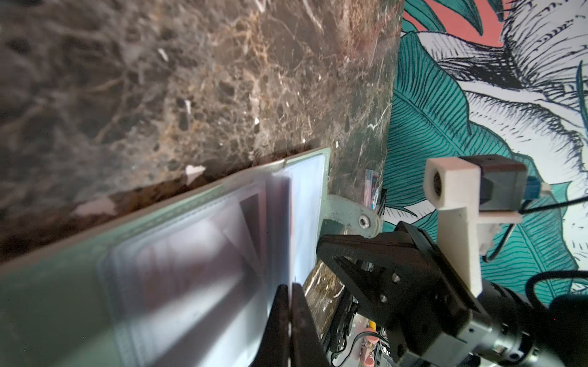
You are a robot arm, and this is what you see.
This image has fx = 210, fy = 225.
estimated depth of point (338,193): 22.6 centimeters
camera depth of point (463,99): 43.5 centimeters
measured distance point (164,11) to point (510,140): 60.2 centimeters
3D dist point (338,193) to point (463,99): 41.5 centimeters
closer to camera (point (164,11) vs point (510,140)): point (164,11)
depth to point (114,97): 5.4 centimeters
